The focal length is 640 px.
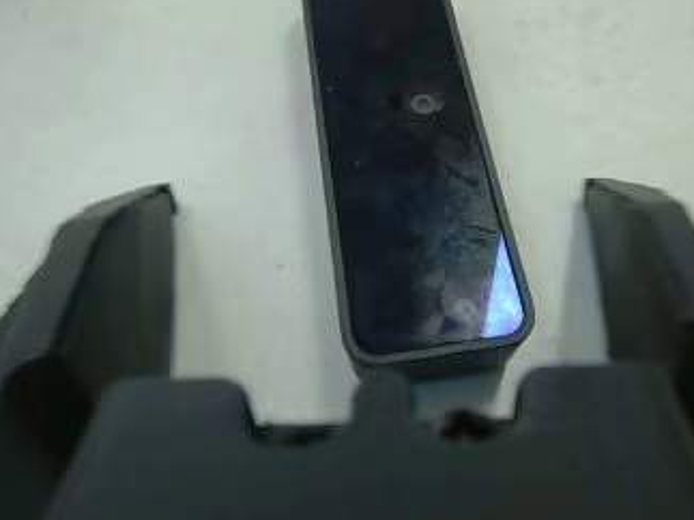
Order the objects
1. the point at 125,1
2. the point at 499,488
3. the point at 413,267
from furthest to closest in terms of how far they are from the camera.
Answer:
the point at 125,1
the point at 413,267
the point at 499,488

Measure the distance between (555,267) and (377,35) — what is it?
5.2 cm

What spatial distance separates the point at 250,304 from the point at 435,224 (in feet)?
0.11

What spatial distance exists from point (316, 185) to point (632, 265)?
5.7 cm

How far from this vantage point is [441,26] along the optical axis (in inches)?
4.42

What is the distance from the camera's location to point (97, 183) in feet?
0.40

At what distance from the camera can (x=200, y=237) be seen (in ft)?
0.38

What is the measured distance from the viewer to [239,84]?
0.428 feet

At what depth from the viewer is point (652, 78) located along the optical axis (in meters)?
0.12

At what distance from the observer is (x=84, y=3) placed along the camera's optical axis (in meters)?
0.14

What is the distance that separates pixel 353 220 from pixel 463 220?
0.02 metres

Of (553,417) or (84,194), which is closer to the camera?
(553,417)

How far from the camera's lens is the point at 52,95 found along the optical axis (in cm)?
13.1

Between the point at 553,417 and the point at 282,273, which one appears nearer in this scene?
the point at 553,417

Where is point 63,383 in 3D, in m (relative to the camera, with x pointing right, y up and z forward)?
(-0.033, -0.014, 0.077)

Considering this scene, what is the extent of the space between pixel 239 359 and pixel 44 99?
0.07 metres

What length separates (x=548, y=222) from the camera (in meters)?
0.11

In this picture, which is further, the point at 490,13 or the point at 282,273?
the point at 490,13

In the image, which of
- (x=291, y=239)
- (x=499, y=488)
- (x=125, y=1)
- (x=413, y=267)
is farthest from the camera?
(x=125, y=1)

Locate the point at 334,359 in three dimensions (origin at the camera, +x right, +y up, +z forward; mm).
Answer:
(-2, -16, 104)

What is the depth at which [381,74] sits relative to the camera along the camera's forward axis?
0.357 ft

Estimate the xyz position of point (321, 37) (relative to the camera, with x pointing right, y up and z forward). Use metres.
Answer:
(-0.005, 0.040, 0.113)

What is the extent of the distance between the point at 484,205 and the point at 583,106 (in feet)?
0.14
